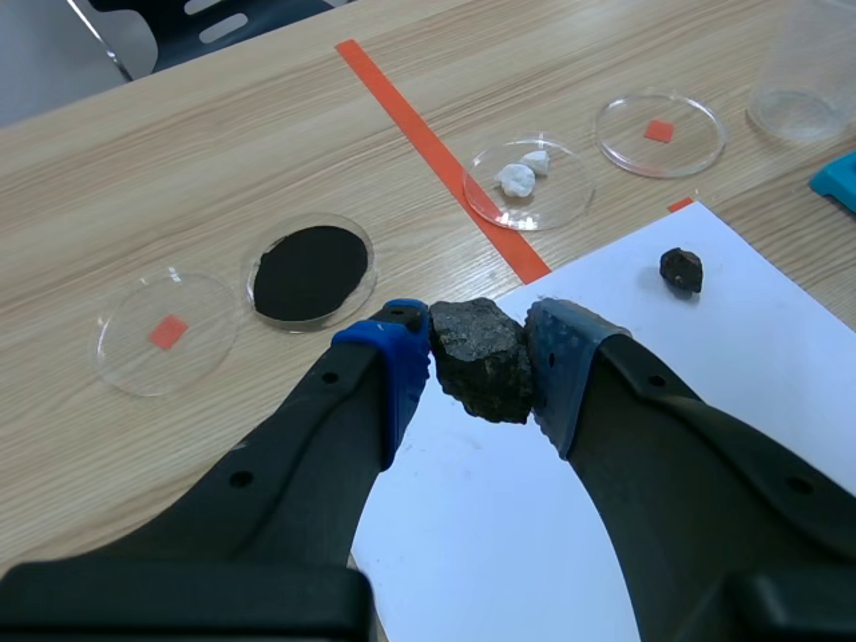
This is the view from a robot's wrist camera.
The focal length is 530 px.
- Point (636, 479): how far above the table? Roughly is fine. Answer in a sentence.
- Its height is 165 millimeters.
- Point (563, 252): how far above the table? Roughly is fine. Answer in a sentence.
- It's 0 millimeters up.
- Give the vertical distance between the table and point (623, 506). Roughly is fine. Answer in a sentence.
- It's 156 millimeters up.
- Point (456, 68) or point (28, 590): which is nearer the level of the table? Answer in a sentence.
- It's point (456, 68).
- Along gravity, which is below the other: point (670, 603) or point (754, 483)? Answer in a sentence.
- Point (670, 603) is lower.
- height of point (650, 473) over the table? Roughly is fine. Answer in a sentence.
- It's 170 millimeters up.
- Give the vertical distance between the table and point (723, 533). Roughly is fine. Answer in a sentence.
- It's 183 millimeters up.
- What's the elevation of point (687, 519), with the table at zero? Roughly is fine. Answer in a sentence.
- Its height is 176 millimeters.
